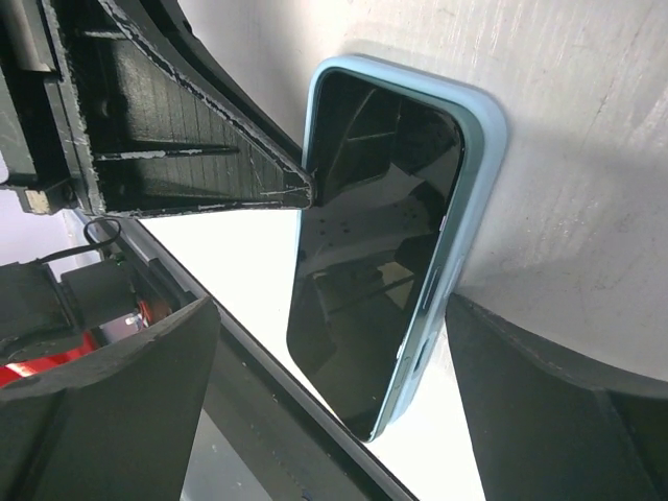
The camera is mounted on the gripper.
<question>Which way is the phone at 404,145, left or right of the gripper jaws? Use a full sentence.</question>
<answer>Relative to the end effector, the phone at 404,145 falls on the right.</answer>
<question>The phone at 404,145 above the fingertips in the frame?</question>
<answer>Yes.</answer>
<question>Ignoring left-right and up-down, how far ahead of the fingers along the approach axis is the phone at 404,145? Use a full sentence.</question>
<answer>The forward offset of the phone at 404,145 from the gripper's fingertips along the tool axis is 1 in.</answer>
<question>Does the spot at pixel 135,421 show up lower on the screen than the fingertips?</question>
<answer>Yes.</answer>
